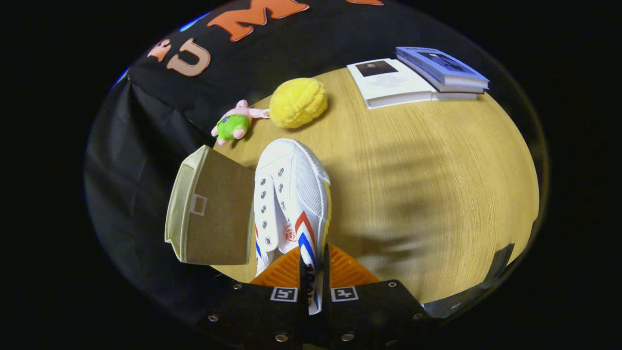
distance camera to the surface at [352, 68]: 0.382 m
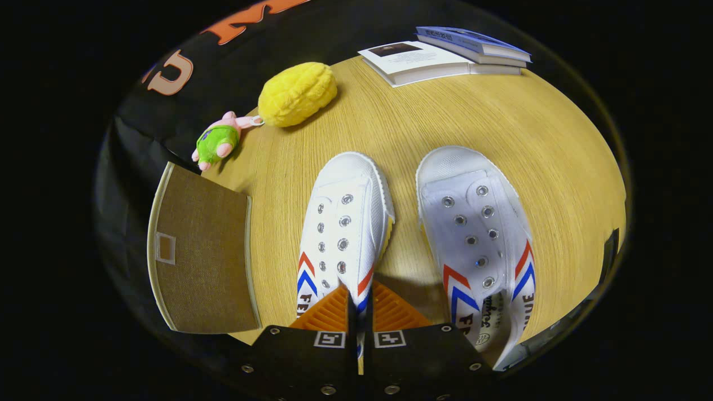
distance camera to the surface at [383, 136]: 0.228 m
